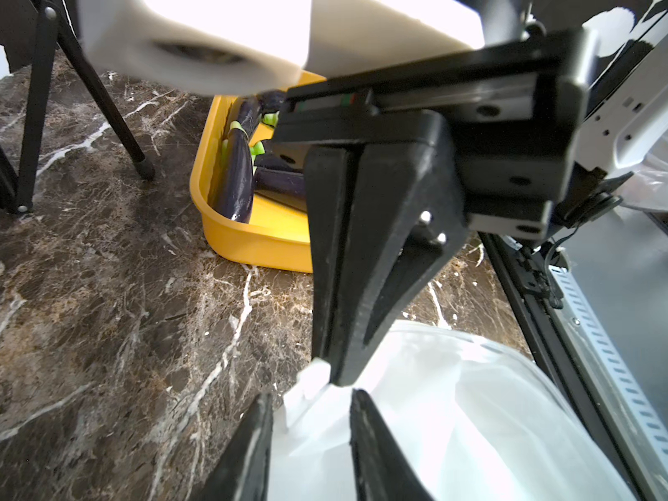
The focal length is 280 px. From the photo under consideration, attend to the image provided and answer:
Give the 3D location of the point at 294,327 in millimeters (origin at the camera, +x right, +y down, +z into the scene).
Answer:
(-39, 69, 269)

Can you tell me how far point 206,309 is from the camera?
24.9 centimetres

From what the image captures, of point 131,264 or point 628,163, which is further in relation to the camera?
point 628,163

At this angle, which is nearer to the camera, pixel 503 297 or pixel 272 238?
pixel 272 238

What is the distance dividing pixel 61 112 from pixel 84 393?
352 millimetres

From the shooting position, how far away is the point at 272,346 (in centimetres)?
25.1

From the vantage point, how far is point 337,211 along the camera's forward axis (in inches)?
3.54

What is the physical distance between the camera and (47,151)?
288 mm

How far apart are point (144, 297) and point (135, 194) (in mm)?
127

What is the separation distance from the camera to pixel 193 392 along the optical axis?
208 mm

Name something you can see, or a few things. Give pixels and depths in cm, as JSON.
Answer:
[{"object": "white zipper slider", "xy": [310, 384], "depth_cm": 9.1}, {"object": "yellow tray", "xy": [256, 247], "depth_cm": 25.2}]

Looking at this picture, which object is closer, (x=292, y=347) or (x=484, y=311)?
(x=292, y=347)

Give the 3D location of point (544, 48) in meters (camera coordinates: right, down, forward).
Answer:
(0.046, -0.041, 0.065)

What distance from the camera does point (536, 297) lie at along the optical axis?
1.383ft

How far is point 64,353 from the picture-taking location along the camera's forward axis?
19.2cm

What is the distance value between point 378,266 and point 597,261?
25.13 inches

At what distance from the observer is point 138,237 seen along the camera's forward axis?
267 millimetres

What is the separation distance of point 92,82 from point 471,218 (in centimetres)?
30.4
